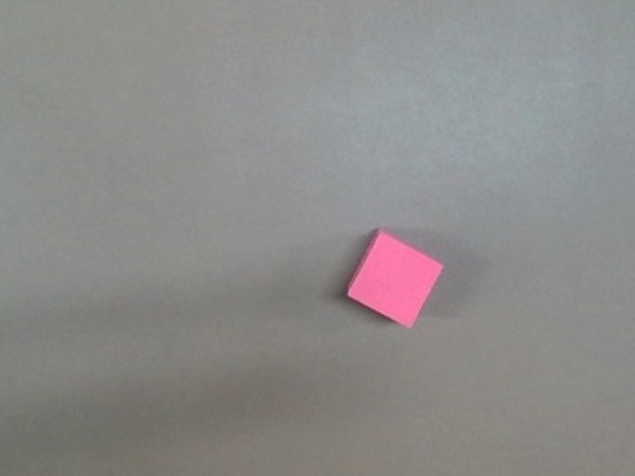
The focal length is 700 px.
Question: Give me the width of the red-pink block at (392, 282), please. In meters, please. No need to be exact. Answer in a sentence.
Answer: It's about 0.06 m across.

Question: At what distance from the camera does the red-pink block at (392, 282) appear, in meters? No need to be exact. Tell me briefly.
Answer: Close to 0.58 m.

